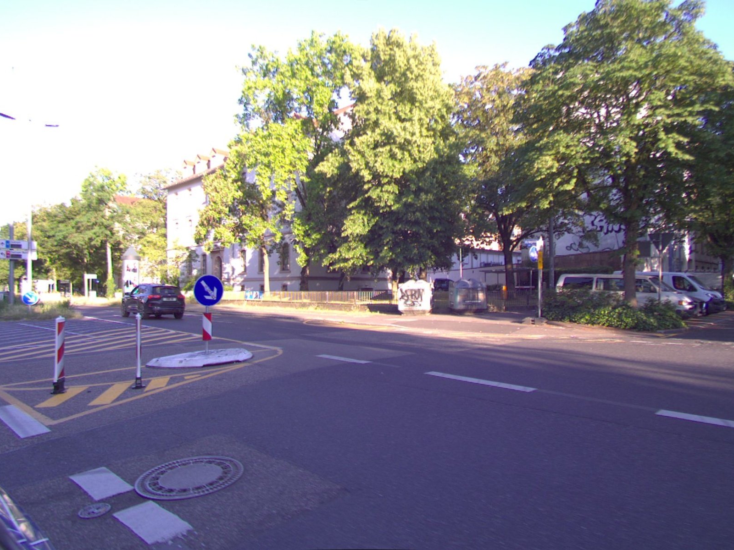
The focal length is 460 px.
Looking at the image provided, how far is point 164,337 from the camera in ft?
48.1

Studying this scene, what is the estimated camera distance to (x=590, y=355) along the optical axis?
34.2ft

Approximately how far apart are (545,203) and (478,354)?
32.6 ft

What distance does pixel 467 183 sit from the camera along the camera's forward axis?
2588 centimetres

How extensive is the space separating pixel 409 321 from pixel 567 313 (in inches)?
277

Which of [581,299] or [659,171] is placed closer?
[659,171]

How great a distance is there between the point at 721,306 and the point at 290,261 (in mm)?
32868

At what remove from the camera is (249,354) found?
1061 centimetres

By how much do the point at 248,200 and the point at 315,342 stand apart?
68.2 feet

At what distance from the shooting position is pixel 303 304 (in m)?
29.0

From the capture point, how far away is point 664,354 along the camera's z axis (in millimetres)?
10581

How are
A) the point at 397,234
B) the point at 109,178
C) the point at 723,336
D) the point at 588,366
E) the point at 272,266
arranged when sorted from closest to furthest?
the point at 588,366 → the point at 723,336 → the point at 397,234 → the point at 272,266 → the point at 109,178

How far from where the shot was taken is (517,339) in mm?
14877

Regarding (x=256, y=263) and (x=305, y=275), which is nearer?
(x=305, y=275)

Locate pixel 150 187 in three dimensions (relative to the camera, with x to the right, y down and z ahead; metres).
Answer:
(-29.41, -11.58, 62.07)

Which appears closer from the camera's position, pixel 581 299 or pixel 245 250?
pixel 581 299

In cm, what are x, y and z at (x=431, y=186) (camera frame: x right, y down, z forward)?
(338, -453, 2403)

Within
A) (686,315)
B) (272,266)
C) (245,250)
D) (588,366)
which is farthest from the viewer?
(272,266)

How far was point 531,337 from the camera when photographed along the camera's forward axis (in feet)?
49.6

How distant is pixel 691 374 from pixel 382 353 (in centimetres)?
595

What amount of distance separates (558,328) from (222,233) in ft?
74.8

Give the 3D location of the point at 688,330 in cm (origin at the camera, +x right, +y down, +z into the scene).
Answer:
(1096, 185, 1568)

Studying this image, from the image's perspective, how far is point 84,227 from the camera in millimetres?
43347
